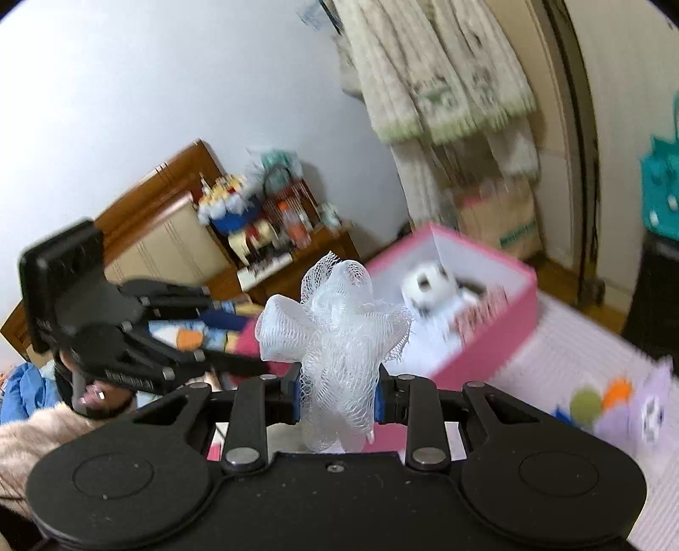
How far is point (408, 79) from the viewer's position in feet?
2.249

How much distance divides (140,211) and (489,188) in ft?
4.559

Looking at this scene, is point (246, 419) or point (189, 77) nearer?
point (246, 419)

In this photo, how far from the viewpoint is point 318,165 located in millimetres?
1332

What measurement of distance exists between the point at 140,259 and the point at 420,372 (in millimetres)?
1196

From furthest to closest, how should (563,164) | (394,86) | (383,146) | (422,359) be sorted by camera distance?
(383,146)
(563,164)
(394,86)
(422,359)

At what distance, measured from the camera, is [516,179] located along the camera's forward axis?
37.82 inches

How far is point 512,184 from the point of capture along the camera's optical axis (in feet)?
3.124

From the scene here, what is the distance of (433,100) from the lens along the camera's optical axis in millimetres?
715

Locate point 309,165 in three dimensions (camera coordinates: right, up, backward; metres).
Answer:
(-0.113, 0.570, -1.319)

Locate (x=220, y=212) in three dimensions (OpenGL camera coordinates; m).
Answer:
(-0.412, 0.290, -1.056)

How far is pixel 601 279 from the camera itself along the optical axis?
2.798ft

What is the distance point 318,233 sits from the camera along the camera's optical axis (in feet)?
3.775

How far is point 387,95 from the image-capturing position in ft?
2.286

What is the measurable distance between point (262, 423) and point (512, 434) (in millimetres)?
64

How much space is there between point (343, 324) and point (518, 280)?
28.7 cm

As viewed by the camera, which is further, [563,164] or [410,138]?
[563,164]

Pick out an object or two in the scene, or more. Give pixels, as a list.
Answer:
- white mesh bath pouf (335, 334)
